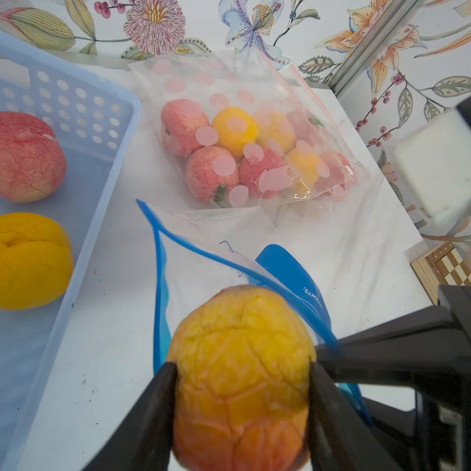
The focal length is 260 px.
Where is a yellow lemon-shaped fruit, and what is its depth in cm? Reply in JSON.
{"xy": [18, 254], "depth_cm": 17.6}
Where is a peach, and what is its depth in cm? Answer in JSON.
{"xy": [18, 159], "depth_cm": 20.4}
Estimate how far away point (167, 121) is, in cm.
30.4
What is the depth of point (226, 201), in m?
0.283
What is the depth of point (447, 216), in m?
0.078
